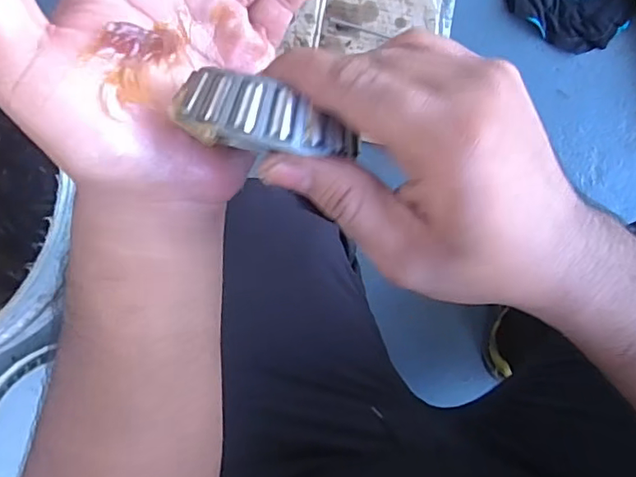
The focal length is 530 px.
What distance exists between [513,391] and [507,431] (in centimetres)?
4.6

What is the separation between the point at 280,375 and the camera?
18.35 inches

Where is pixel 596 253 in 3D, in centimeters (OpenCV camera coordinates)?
(10.8, 0.6, 19.4)

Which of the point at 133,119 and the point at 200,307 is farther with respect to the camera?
the point at 200,307

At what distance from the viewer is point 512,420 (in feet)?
1.406

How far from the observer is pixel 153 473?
0.884 ft

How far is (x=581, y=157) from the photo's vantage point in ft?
2.350

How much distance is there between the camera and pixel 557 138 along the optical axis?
0.716 m

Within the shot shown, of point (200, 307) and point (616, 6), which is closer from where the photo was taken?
point (200, 307)

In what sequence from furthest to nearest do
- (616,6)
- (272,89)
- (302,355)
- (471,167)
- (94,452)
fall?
(616,6) > (302,355) > (94,452) > (272,89) > (471,167)

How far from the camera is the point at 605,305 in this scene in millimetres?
195

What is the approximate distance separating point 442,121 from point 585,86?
681mm

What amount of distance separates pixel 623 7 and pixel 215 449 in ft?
2.530

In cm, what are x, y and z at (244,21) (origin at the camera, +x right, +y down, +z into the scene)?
(-3.3, -9.9, 23.7)

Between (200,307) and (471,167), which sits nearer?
(471,167)

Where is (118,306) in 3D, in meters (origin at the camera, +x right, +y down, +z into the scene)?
(-0.080, 0.026, 0.235)

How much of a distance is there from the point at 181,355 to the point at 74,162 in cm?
10.2

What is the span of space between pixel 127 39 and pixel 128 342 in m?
0.124

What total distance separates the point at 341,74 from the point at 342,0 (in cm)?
66.2

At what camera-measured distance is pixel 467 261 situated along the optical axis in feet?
0.571

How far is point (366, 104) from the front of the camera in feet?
0.534

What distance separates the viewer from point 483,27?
72.5cm

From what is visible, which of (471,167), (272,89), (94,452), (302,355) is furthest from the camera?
(302,355)
